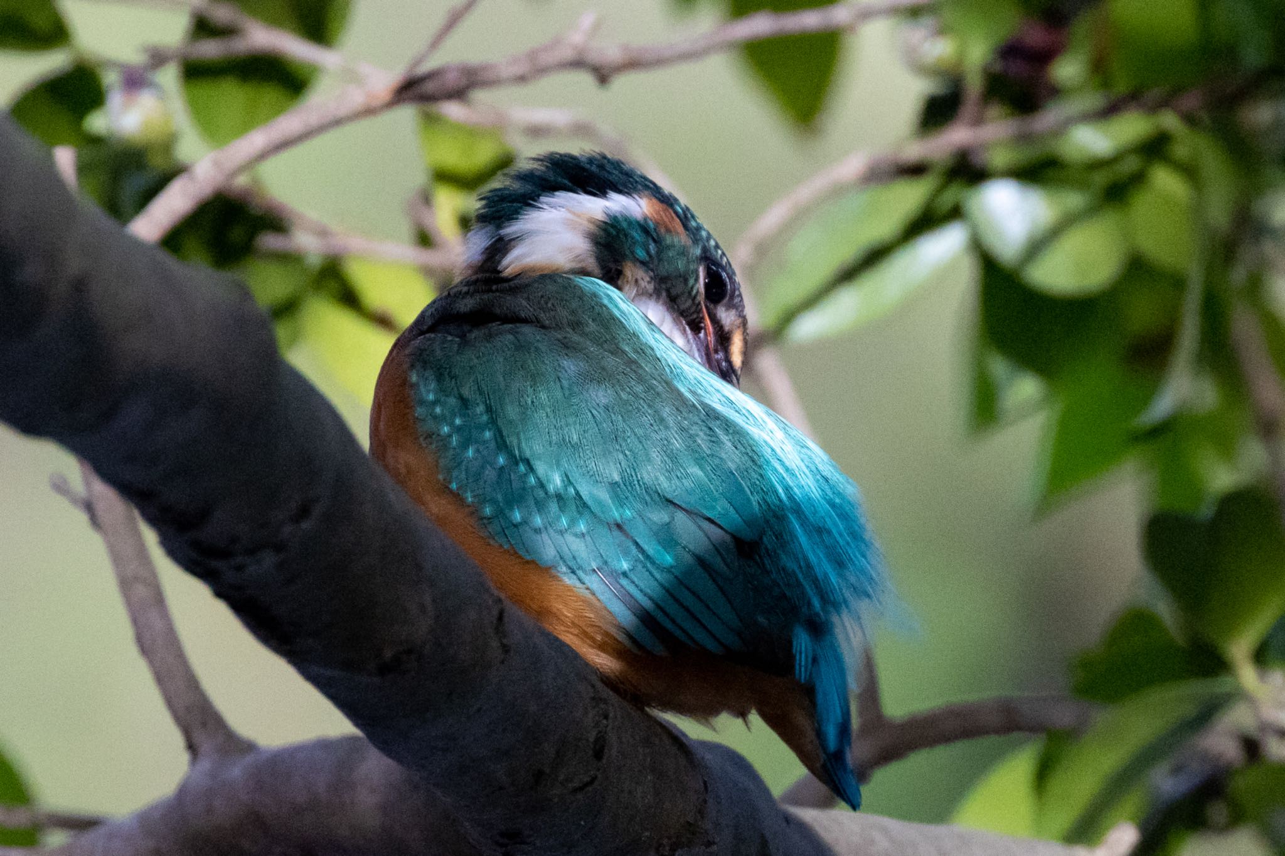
Not the length, the width: how wide is the kingfisher?
A) 3.1 cm B) 1.0 cm C) 5.3 cm D) 1.8 cm
C) 5.3 cm
What distance separates the kingfisher from the camera?
A) 31.3 cm B) 66.7 cm C) 142.1 cm D) 14.7 cm
A) 31.3 cm
